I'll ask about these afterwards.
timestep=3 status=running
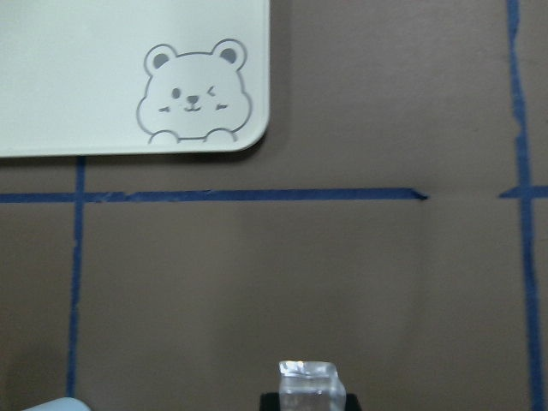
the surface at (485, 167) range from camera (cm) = 32.3
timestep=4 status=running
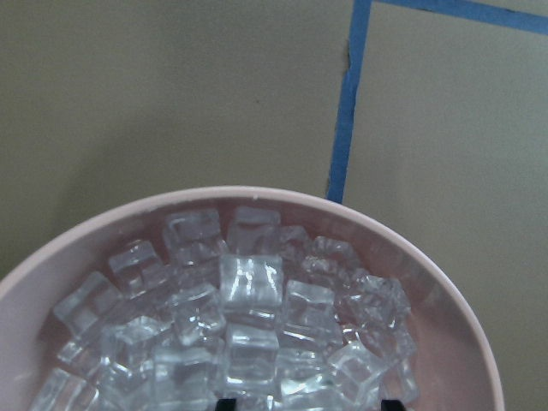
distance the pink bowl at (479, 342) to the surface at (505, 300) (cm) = 13.4
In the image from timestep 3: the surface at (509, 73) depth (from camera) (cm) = 32.6
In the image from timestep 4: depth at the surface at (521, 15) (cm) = 23.2
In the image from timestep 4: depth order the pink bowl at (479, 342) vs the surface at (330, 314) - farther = surface at (330, 314)
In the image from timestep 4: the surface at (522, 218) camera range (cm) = 24.7
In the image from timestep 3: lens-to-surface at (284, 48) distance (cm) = 36.3
